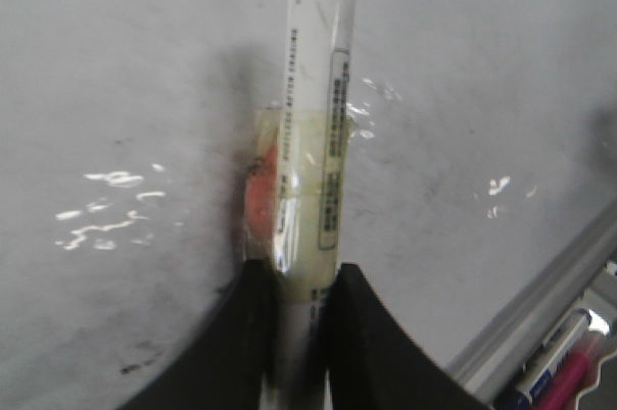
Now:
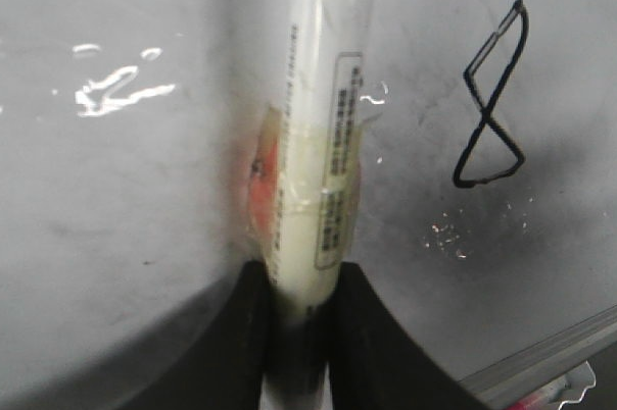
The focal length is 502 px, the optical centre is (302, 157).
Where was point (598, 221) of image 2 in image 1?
[531, 144]
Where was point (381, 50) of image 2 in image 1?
[190, 63]
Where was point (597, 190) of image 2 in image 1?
[513, 114]
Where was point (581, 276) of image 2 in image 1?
[543, 203]
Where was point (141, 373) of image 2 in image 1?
out of view
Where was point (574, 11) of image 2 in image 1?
out of view
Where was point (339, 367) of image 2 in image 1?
on the gripper
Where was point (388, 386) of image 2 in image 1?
on the gripper
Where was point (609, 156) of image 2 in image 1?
[508, 78]
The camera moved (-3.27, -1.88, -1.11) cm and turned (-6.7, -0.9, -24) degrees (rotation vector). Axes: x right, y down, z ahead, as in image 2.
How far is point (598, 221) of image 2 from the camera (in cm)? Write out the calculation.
Same point in image 1: (531, 144)
Lens distortion: small
Corrected for the turn = (531, 144) rotated by (6.7, 0.9, 24) degrees = (538, 183)
Disparity in x = 538 - 598 = -60 px
Pixels from centre = 538 - 302 = 236 px
Depth = (focal length · move right - pixels from centre · move ahead) / disparity = (502 · (-3.27) - 236 · (-1.11)) / (-60) = (-1641.54 - (-261.96)) / (-60) = -1379.58 / (-60) = 23.0 cm
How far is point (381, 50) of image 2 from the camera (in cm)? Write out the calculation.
Same point in image 1: (190, 63)
Lens distortion: small
Corrected for the turn = (190, 63) rotated by (6.7, 0.9, 24) degrees = (256, -35)
Disparity in x = 256 - 381 = -125 px
Pixels from centre = 256 - 302 = -46 px
Depth = (focal length · move right - pixels from centre · move ahead) / disparity = (502 · (-3.27) - (-46) · (-1.11)) / (-125) = (-1641.54 - 51.06) / (-125) = -1692.6 / (-125) = 13.5 cm
